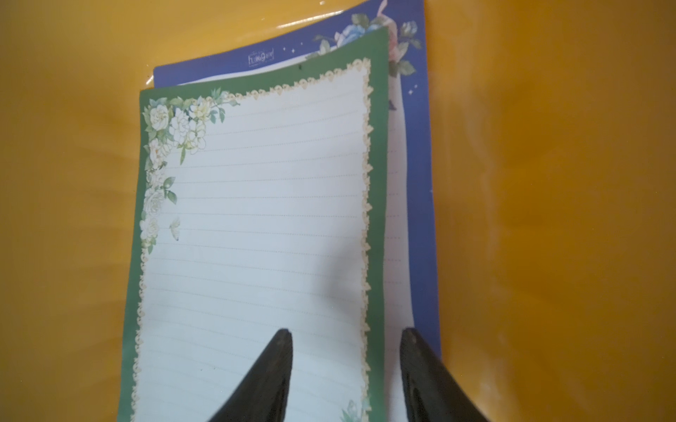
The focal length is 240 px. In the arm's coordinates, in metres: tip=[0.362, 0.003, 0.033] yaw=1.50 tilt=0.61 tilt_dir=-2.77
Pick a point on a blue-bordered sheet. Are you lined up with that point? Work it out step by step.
Blue-bordered sheet: pixel (421, 146)
Going straight down, the gripper lands at: (350, 330)
Offset right in the picture ≈ 0.033 m
Offset up in the picture ≈ 0.077 m
Picture right, in the arm's axes = (cos(yaw), sin(yaw)) = (cos(1.50), sin(1.50)) = (0.071, 0.997)
Picture up, in the arm's axes = (-sin(yaw), cos(yaw)) = (-0.997, 0.071)
Move = offset right × picture right + offset up × picture up = 0.033 × (0.071, 0.997) + 0.077 × (-0.997, 0.071) = (-0.074, 0.038) m
New position = tip + move = (0.362, 0.003) + (-0.074, 0.038) = (0.288, 0.041) m
Length of the move = √((-0.074)² + 0.038²) = 0.083 m
Lined up (within 0.02 m)? 0.083 ≥ 0.02, so no
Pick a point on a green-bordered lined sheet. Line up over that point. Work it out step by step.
Green-bordered lined sheet: pixel (256, 219)
Going straight down, the gripper lands at: (350, 330)
Offset right in the picture ≈ -0.052 m
Offset up in the picture ≈ 0.048 m
Picture right, in the arm's axes = (cos(yaw), sin(yaw)) = (cos(1.50), sin(1.50)) = (0.071, 0.997)
Picture up, in the arm's axes = (-sin(yaw), cos(yaw)) = (-0.997, 0.071)
Move = offset right × picture right + offset up × picture up = -0.052 × (0.071, 0.997) + 0.048 × (-0.997, 0.071) = (-0.052, -0.048) m
New position = tip + move = (0.362, 0.003) + (-0.052, -0.048) = (0.310, -0.045) m
Length of the move = √((-0.052)² + (-0.048)²) = 0.071 m
Already lined up (within 0.02 m)? 0.071 ≥ 0.02, so no
